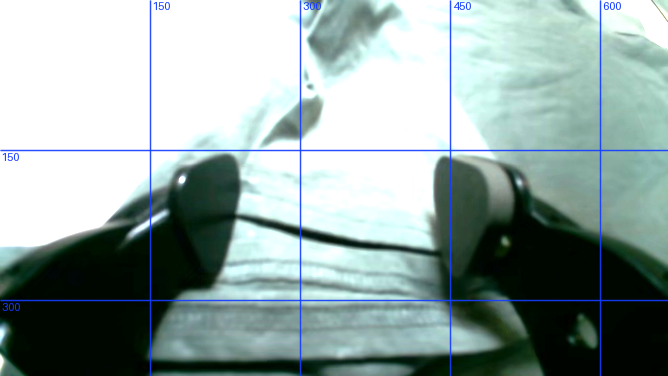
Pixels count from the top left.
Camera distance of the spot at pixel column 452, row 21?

21.6 centimeters

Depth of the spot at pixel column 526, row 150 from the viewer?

17.5 centimeters

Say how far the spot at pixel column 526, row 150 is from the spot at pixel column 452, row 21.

11.6 centimeters

